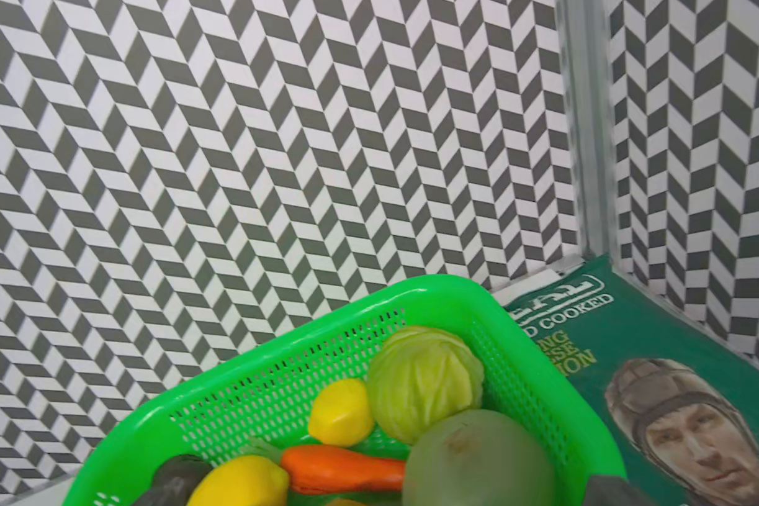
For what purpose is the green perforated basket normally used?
Holding or carrying items
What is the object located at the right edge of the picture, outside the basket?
It is a green packet printed with a picture of a man wearing padded headgear.
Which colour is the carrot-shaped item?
Orange
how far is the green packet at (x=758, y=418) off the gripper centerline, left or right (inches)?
right: 10.4 inches
